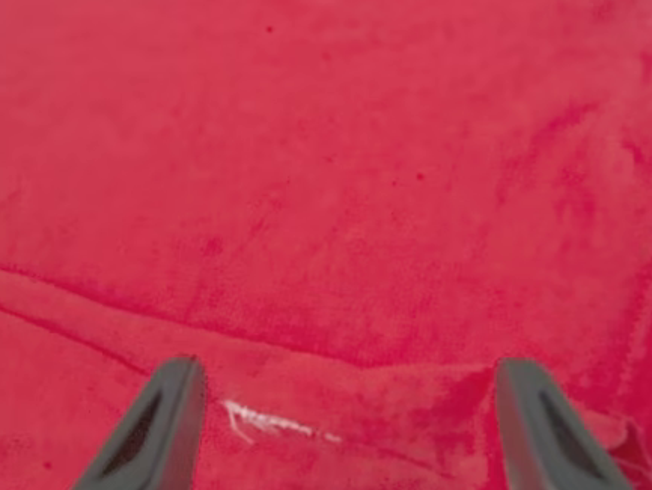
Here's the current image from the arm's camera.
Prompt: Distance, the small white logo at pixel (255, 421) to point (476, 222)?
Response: approx. 7.0 cm

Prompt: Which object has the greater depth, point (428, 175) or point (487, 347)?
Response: point (428, 175)

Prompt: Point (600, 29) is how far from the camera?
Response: approx. 20.5 cm

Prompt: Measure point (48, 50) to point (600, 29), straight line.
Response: approx. 16.1 cm

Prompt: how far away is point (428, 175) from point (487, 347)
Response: approx. 4.9 cm

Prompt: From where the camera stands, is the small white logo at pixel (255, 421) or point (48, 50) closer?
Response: the small white logo at pixel (255, 421)

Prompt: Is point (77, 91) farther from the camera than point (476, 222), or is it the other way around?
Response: point (77, 91)

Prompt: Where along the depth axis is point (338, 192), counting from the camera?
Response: approx. 18.7 cm

